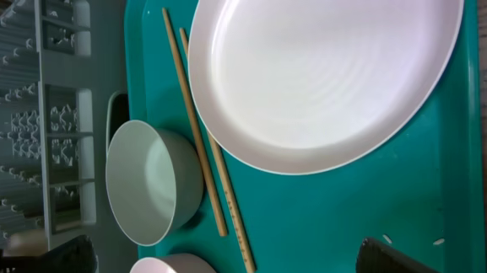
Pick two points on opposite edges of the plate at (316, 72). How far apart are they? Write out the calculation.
Physical size ~ 17.4 cm
Edge pixels: (191, 87), (434, 87)
Size in the image = 434 - 191 = 243 px
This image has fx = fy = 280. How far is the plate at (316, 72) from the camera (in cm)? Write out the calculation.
Depth = focal length * physical size / size in the image = 280 * 17.4 / 243 = 20.0 cm
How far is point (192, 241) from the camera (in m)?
0.286
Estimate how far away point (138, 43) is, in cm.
32.2
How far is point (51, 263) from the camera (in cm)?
7.3
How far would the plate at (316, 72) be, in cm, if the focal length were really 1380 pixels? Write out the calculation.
Depth = focal length * physical size / size in the image = 1380 * 17.4 / 243 = 98.8 cm
